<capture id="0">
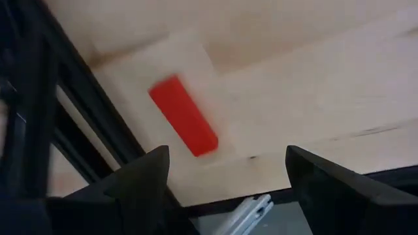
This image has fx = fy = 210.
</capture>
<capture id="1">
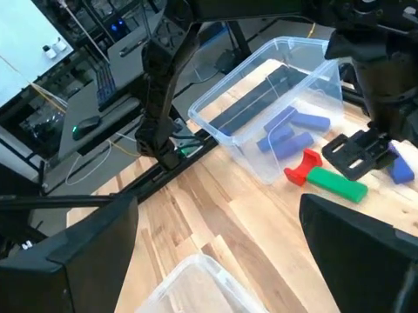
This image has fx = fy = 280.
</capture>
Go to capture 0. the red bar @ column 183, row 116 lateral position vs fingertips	Left by 0.037 m.
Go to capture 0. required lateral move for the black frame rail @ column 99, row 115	Left.
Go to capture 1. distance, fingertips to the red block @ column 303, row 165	0.440 m.
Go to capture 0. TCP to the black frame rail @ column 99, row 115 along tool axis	0.097 m.
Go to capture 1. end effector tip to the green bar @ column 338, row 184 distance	0.401 m.
